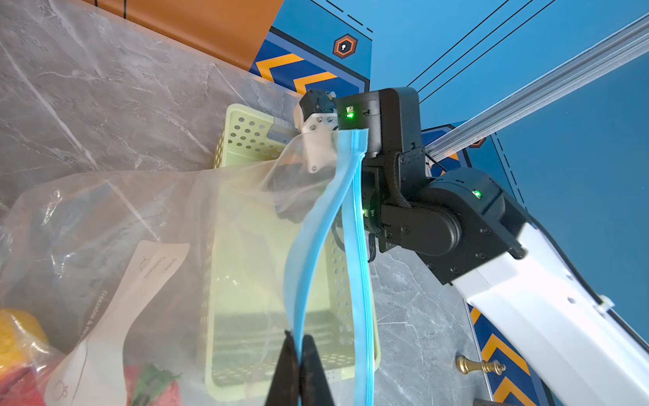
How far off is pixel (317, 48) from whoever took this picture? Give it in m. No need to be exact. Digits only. 0.48
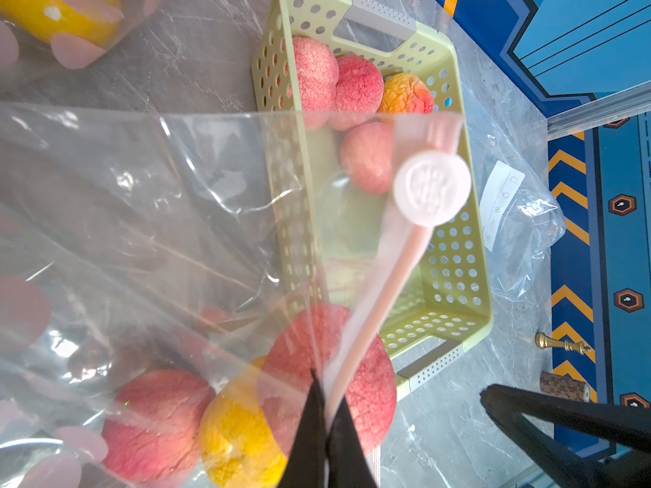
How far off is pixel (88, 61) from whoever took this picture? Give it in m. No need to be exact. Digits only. 0.17
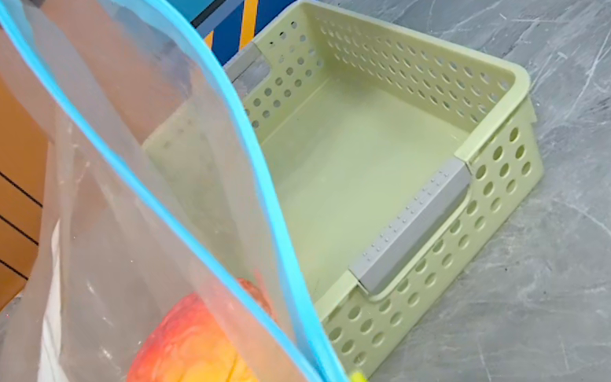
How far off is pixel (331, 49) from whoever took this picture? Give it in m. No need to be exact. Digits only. 0.52
